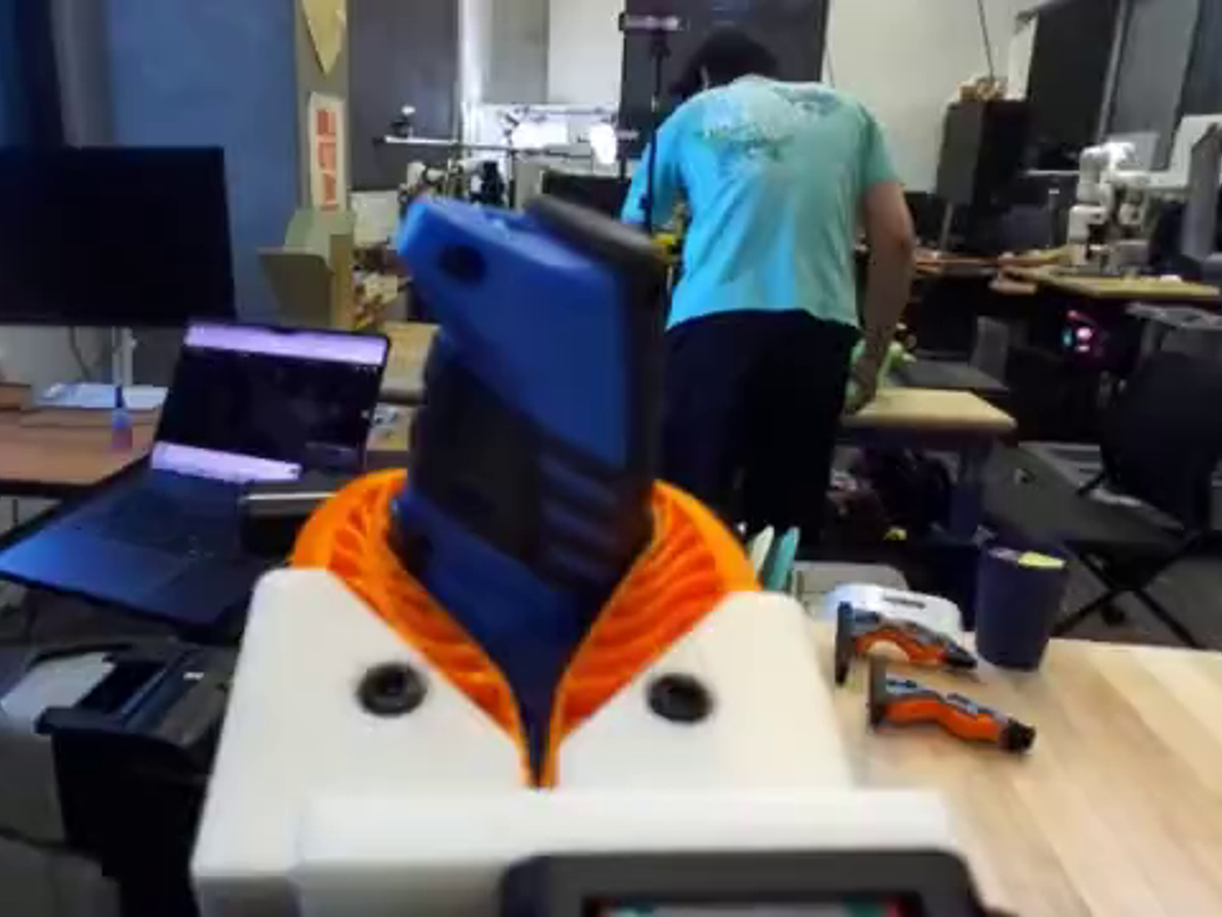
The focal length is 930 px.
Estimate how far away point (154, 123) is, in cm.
329.8
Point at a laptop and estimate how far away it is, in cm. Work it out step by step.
Location: (273, 390)
Edge pixels: (98, 600), (333, 332)
Apparent span = √((333 - 98)² + (600 - 332)²) = 356 px
Physical span ≈ 38.0 cm
Distance from the camera = focal length × physical span / apparent span = 930 × 38.0 / 356 = 99.3 cm
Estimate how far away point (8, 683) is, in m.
0.36
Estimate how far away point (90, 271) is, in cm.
166.9
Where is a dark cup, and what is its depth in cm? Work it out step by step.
Location: (1014, 597)
Edge pixels: (1011, 668), (1024, 567)
Apparent span = √((1024 - 1011)² + (668 - 567)²) = 102 px
Physical span ≈ 9.1 cm
Distance from the camera = focal length × physical span / apparent span = 930 × 9.1 / 102 = 83.0 cm
